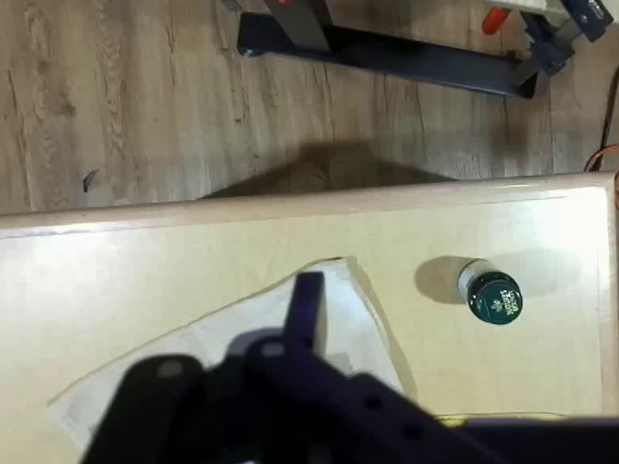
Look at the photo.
1. Distance from the point at (171,313) to the point at (122,216)?
[A] 12 cm [B] 6 cm
[A] 12 cm
2. Estimate the real-world distance between the point at (383,449) and the point at (533,265).
[A] 99 cm [B] 31 cm [C] 56 cm
[C] 56 cm
3. What's the distance from my viewpoint to the point at (171,308)?
[A] 30 cm [B] 311 cm [C] 65 cm [D] 142 cm
[C] 65 cm
4. Determine whether the point at (171,313) is positioned at a distance of less than 50 cm from the camera.
[A] Yes [B] No
[B] No
5. Give me the range from the camera to the point at (533,265).
[A] 109 cm [B] 32 cm [C] 17 cm [D] 59 cm
[D] 59 cm
